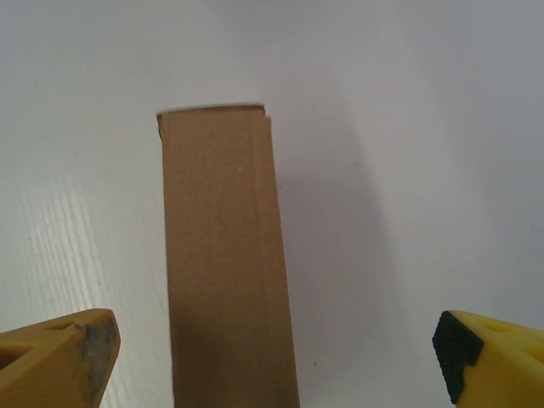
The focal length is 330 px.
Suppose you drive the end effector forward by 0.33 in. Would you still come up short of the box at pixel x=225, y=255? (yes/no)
yes
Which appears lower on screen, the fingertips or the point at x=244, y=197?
the fingertips
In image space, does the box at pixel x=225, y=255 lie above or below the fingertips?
above
